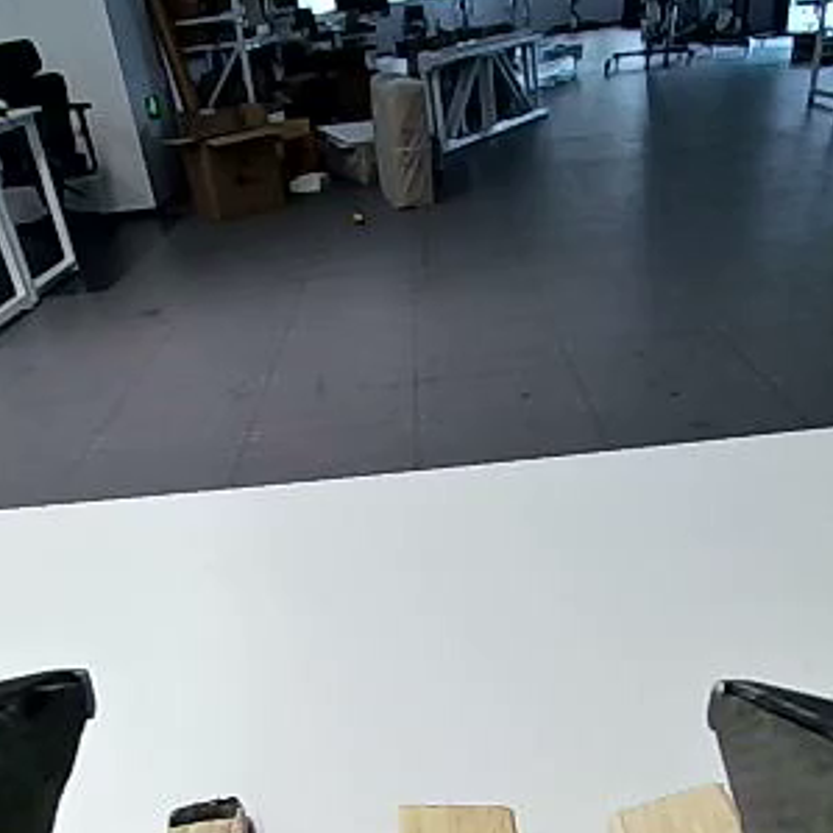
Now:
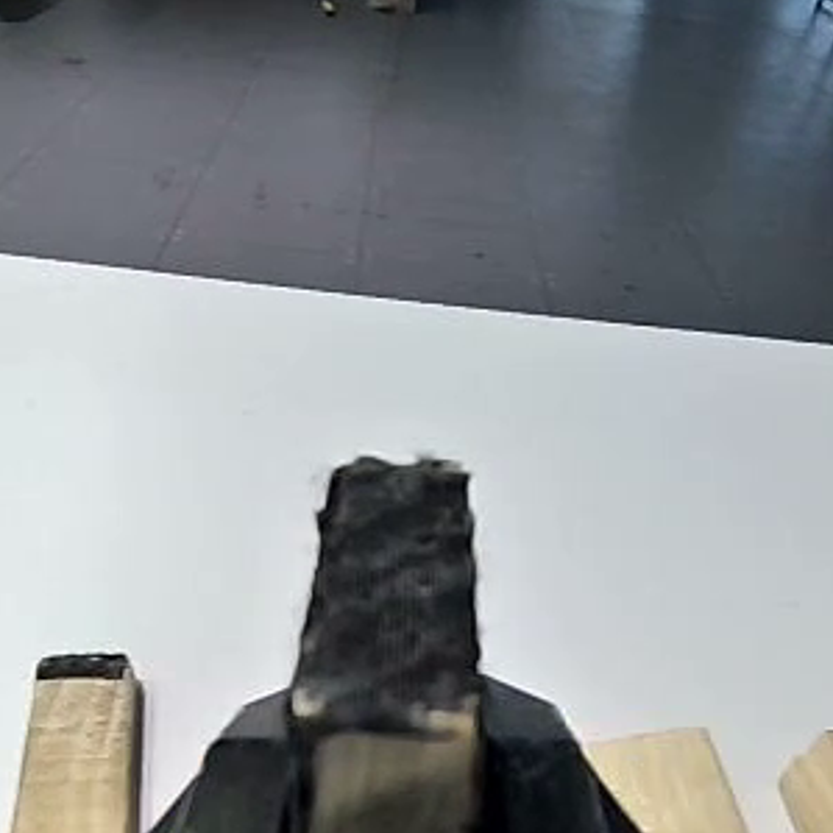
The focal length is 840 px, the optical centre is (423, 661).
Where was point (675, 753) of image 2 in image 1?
[696, 808]
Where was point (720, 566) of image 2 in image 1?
[734, 643]
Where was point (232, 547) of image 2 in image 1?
[313, 698]
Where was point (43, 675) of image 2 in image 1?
[174, 823]
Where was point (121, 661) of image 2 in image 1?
[233, 803]
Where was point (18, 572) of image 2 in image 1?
[149, 747]
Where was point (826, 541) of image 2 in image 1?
[832, 604]
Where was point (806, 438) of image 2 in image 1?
[805, 516]
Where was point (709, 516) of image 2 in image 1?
[720, 601]
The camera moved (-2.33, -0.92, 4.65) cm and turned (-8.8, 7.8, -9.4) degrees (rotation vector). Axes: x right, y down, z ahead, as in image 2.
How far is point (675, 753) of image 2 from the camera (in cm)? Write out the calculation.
Same point in image 1: (696, 808)
Lens distortion: small
Without the rotation = (696, 808) rotated by (8.8, -7.8, 9.4) degrees = (555, 707)
Disparity in x = 555 - 675 = -120 px
Pixels from centre = 555 - 423 = 132 px
Depth = (focal length · move right - pixels from centre · move ahead) / disparity = (840 · (-2.33) - 132 · 4.65) / (-120) = (-1957.2 - 613.8) / (-120) = -2571 / (-120) = 21.4 cm
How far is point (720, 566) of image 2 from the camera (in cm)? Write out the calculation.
Same point in image 1: (734, 643)
Lens distortion: small
Without the rotation = (734, 643) rotated by (8.8, -7.8, 9.4) degrees = (622, 557)
Disparity in x = 622 - 720 = -98 px
Pixels from centre = 622 - 423 = 199 px
Depth = (focal length · move right - pixels from centre · move ahead) / disparity = (840 · (-2.33) - 199 · 4.65) / (-98) = (-1957.2 - 925.35) / (-98) = -2882.55 / (-98) = 29.4 cm
